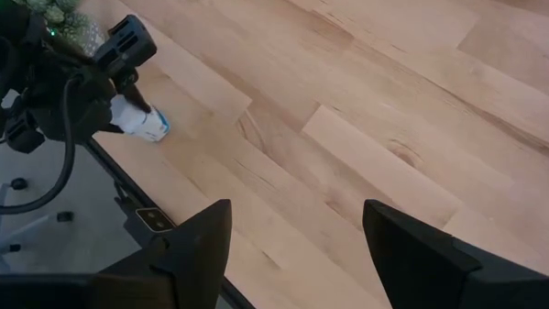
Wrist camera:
Comparing how far pixel (496, 246) and pixel (320, 30) are from the camera, the farther is pixel (320, 30).
Weighing pixel (152, 226) against pixel (48, 216) for camera distance, the nearer is pixel (152, 226).
The vector from pixel (496, 246) to pixel (152, 226) has a length of 37 cm.
